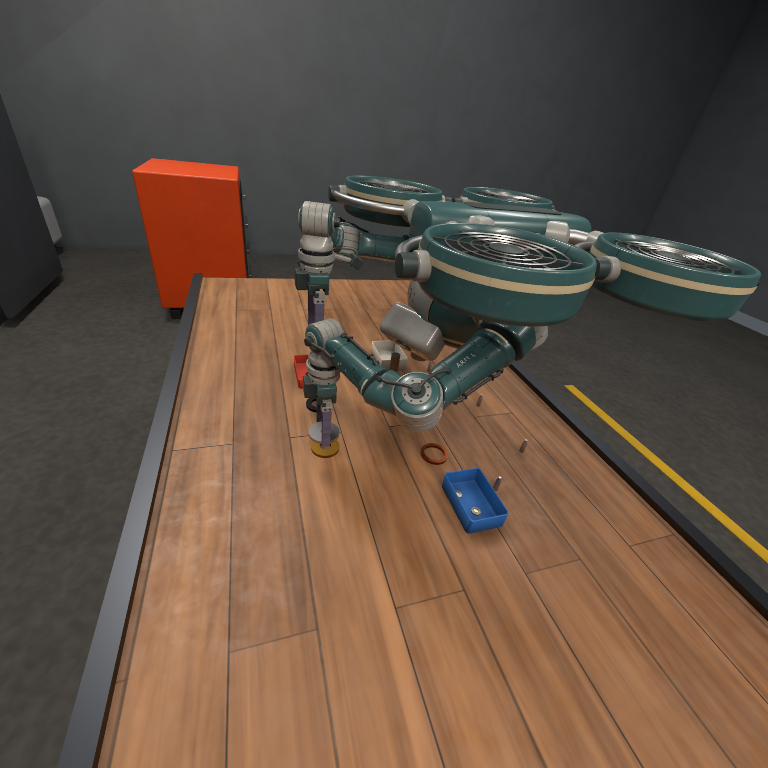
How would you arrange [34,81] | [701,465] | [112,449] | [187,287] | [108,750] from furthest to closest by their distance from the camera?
1. [34,81]
2. [187,287]
3. [701,465]
4. [112,449]
5. [108,750]

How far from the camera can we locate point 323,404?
0.746 meters

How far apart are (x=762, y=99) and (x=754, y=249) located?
1871 mm

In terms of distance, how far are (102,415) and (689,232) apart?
25.144 feet

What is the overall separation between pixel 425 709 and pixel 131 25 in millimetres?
5267

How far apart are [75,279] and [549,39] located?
5787mm

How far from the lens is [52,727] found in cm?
110.1

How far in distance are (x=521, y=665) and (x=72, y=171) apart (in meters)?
5.419

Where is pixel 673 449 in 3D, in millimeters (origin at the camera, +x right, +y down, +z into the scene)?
(1921, 435, 2532)

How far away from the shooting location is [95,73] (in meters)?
3.561

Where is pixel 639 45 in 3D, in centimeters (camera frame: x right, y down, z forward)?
(320.5, -424.6, 478.7)

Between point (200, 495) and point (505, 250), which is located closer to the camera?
point (505, 250)

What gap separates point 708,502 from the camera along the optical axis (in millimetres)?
2155

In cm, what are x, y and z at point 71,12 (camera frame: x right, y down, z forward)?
(-271.3, -322.5, 331.3)

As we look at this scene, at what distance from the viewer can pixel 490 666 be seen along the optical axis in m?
0.585

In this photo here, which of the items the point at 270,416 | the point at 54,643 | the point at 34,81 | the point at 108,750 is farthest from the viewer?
the point at 34,81

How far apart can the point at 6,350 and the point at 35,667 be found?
7.406ft

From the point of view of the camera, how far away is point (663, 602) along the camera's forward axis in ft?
2.309

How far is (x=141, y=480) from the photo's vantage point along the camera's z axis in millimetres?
766

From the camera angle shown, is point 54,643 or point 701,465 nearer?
point 54,643

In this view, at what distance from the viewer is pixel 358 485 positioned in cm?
84.4

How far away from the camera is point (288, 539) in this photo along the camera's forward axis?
718 millimetres

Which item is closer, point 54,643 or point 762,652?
point 762,652
